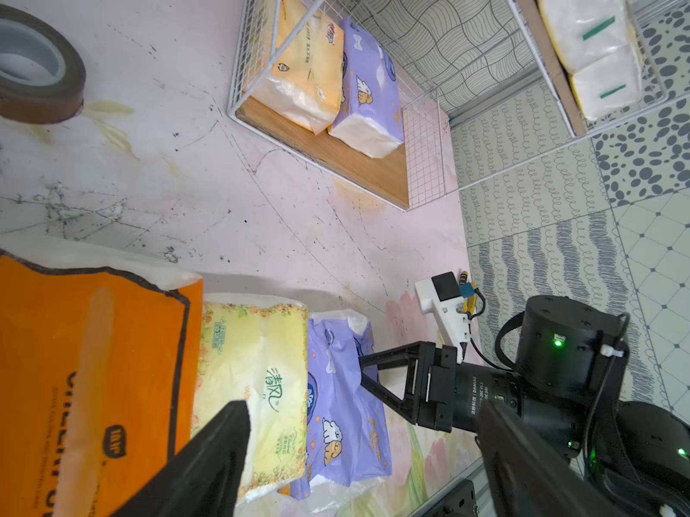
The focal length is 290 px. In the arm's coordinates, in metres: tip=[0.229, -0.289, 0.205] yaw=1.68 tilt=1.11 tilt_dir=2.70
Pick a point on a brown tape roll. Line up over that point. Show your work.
Brown tape roll: pixel (20, 69)
Spot straight below the gripper: (214, 402)
Offset right in the image ≈ -0.135 m
Offset up in the image ≈ 0.182 m
Image right, in the arm's axes = (cos(yaw), sin(yaw)) = (cos(1.68), sin(1.68)) = (-0.109, 0.994)
Image up, in the arm's axes = (-sin(yaw), cos(yaw)) = (-0.994, -0.109)
Move = offset right * image right + offset up * image up = -0.135 * (-0.109, 0.994) + 0.182 * (-0.994, -0.109) = (-0.166, -0.154) m
New position = tip + move = (0.229, -0.289) + (-0.166, -0.154) = (0.063, -0.443) m
Length of the move = sqrt((-0.166)^2 + (-0.154)^2) = 0.226 m
Lined up already (within 0.02 m)? 0.226 >= 0.02, so no
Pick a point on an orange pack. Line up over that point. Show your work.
Orange pack: pixel (77, 343)
Spot straight below the gripper: (214, 402)
Offset right in the image ≈ -0.069 m
Offset up in the image ≈ 0.024 m
Image right, in the arm's axes = (cos(yaw), sin(yaw)) = (cos(1.68), sin(1.68)) = (-0.109, 0.994)
Image up, in the arm's axes = (-sin(yaw), cos(yaw)) = (-0.994, -0.109)
Move = offset right * image right + offset up * image up = -0.069 * (-0.109, 0.994) + 0.024 * (-0.994, -0.109) = (-0.016, -0.071) m
New position = tip + move = (0.229, -0.289) + (-0.016, -0.071) = (0.213, -0.360) m
Length of the move = sqrt((-0.016)^2 + (-0.071)^2) = 0.073 m
Lined up already (within 0.02 m)? 0.073 >= 0.02, so no
